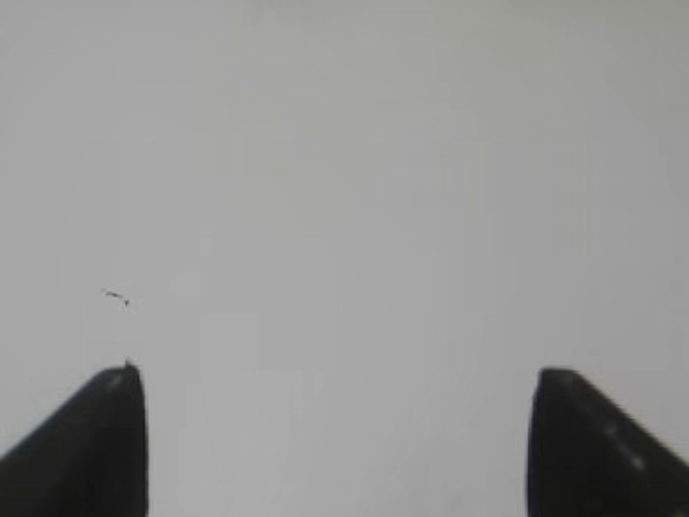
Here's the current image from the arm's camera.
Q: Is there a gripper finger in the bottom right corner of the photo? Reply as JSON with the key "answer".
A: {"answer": "yes"}
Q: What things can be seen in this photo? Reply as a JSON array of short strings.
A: ["plain grey surface", "small dark mark", "two dark gripper fingers"]
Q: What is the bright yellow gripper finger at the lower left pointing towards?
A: The finger there is dark, not yellow.
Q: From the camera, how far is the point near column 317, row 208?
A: Maybe 42.0 centimetres.
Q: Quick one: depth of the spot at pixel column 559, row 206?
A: The spot at pixel column 559, row 206 sits about 42.2 centimetres away.
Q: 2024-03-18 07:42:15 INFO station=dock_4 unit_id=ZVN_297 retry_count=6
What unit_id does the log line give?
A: ZVN_297
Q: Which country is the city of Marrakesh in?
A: Morocco
